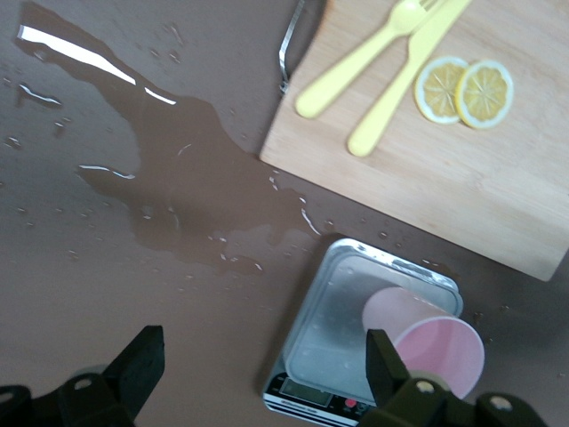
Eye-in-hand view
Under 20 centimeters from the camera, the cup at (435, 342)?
nope
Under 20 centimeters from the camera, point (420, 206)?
nope
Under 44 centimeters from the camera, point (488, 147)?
yep
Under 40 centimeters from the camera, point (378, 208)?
yep
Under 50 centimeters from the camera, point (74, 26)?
yep
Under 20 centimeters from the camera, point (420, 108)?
nope
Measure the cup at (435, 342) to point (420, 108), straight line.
20.6 centimeters
